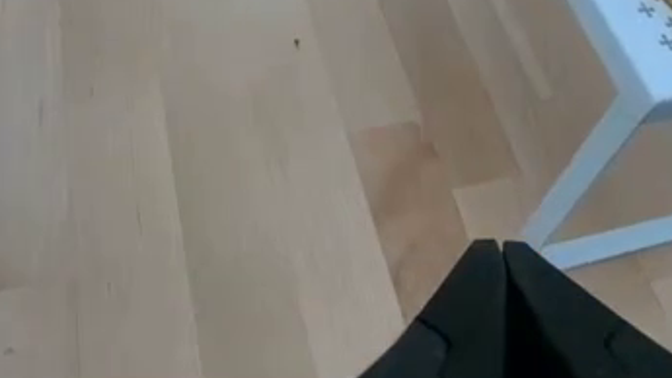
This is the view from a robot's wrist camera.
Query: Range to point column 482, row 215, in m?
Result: 0.337 m
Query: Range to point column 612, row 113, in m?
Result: 0.212 m
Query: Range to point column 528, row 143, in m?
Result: 0.365 m
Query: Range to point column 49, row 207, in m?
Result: 0.320 m
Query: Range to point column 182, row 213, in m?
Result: 0.324 m
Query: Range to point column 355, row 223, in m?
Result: 0.329 m
